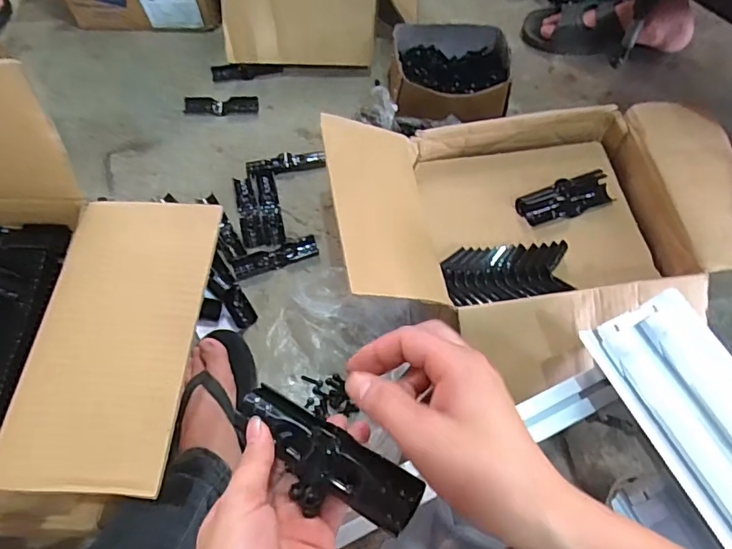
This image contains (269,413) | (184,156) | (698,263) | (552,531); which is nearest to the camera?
(552,531)

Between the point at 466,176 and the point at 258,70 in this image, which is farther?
the point at 258,70

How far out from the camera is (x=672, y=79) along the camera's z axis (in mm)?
999

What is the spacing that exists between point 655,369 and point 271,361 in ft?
1.521

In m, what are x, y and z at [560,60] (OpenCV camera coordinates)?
(0.384, -0.423, 1.013)

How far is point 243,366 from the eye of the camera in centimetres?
66.6

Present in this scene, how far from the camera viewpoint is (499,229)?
2.326ft

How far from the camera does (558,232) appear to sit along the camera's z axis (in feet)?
2.364

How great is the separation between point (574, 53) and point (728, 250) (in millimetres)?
563

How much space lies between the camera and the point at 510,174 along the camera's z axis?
772 mm

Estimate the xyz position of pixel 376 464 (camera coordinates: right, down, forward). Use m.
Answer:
(0.006, 0.115, 0.311)

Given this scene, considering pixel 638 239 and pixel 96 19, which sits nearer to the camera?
pixel 638 239

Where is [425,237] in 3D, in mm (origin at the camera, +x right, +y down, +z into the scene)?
(76, -47, 653)

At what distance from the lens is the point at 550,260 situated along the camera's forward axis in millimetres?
668

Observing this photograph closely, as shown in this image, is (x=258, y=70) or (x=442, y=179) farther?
(x=258, y=70)

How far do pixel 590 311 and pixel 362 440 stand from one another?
0.397 m

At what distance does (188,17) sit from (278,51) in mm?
208

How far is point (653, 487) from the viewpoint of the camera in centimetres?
53.7

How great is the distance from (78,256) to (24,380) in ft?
0.389

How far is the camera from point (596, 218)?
0.734 m

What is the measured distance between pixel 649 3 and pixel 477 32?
30.2 centimetres

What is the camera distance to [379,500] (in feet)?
0.993

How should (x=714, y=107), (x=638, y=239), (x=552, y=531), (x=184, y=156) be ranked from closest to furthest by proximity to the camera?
1. (x=552, y=531)
2. (x=638, y=239)
3. (x=184, y=156)
4. (x=714, y=107)
